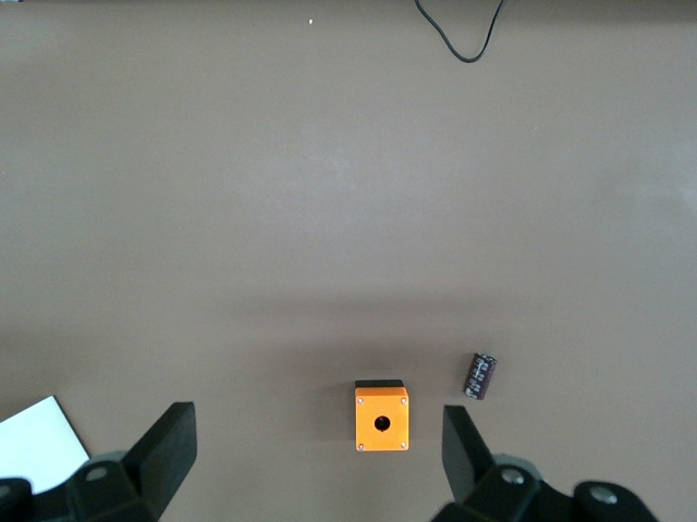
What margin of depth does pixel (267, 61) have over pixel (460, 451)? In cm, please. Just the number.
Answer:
46.5
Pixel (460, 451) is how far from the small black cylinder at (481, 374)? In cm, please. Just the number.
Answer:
51.3
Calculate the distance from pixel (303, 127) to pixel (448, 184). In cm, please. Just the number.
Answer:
22.2
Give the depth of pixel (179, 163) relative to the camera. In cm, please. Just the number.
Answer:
60.1
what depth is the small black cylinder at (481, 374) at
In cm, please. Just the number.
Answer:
60.2
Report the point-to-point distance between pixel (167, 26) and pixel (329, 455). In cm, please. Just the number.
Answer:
66.5
